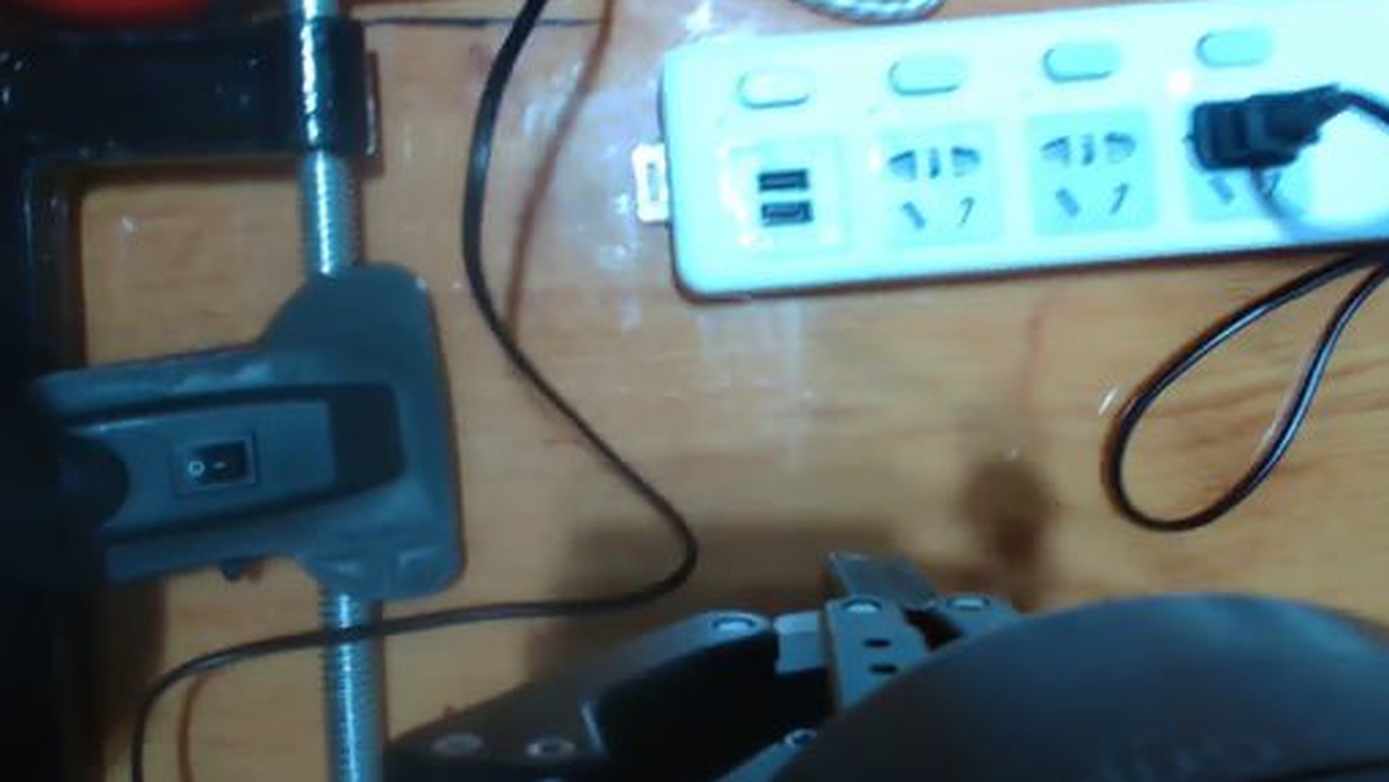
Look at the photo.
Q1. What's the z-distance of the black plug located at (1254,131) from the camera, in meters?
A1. 0.317 m

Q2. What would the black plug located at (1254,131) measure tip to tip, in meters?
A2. 0.033 m

